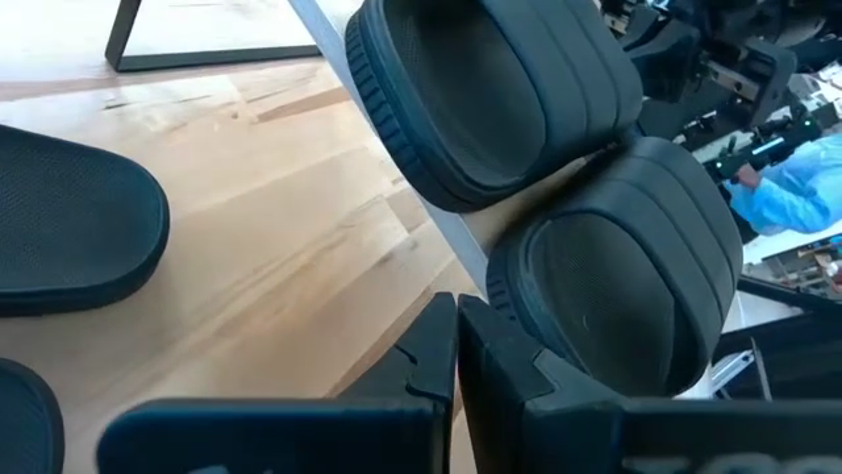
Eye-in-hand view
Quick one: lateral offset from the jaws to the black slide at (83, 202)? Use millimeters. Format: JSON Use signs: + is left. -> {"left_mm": 166}
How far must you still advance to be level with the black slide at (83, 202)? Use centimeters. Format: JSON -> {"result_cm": 9.0}
